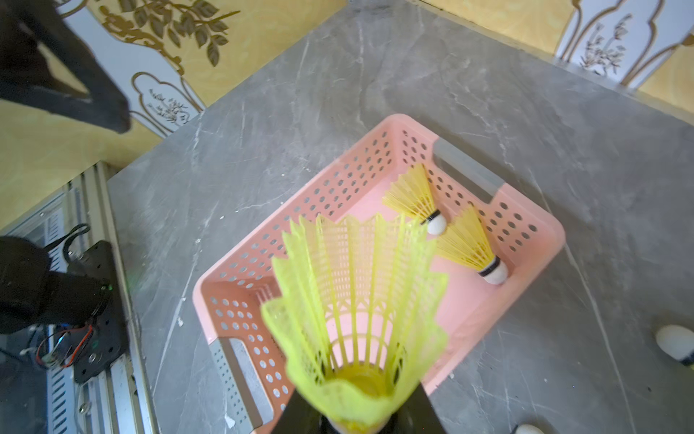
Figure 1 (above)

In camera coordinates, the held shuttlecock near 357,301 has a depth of 9.9 centimetres.
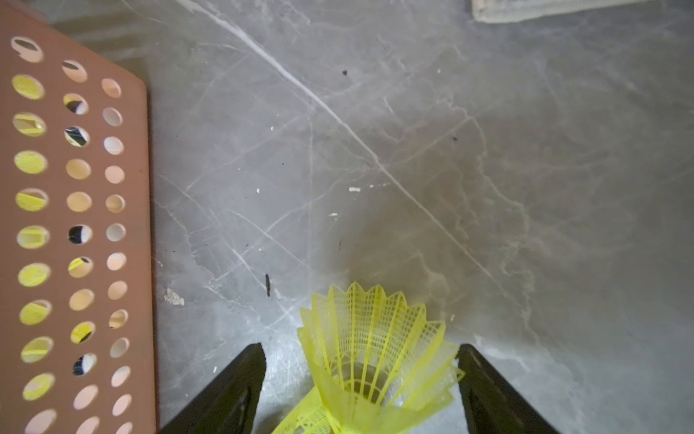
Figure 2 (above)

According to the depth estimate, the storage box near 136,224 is 14.5 centimetres from the camera.
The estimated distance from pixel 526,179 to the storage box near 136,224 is 21.6 centimetres.
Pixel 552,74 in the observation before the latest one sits 37.6 centimetres from the camera.
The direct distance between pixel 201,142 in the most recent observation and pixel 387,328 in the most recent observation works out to 15.0 centimetres.
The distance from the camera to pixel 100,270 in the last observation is 12.7 centimetres.
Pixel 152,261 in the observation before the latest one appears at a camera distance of 39.1 centimetres.
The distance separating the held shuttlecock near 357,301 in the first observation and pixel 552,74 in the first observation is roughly 47.6 centimetres.
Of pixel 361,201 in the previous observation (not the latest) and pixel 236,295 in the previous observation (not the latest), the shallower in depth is pixel 236,295 in the previous observation (not the latest).
